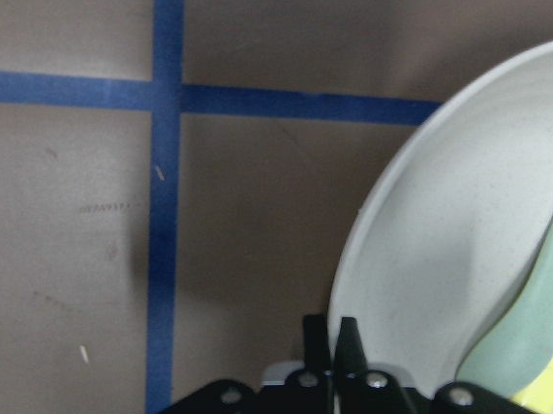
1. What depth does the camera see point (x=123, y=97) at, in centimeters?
16.6 centimeters
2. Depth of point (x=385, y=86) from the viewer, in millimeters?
185 millimeters
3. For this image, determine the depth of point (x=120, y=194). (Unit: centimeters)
17.3 centimeters
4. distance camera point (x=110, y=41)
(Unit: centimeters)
16.0 centimeters
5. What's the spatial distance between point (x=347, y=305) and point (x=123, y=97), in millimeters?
114 millimeters
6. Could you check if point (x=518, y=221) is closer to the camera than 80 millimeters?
no
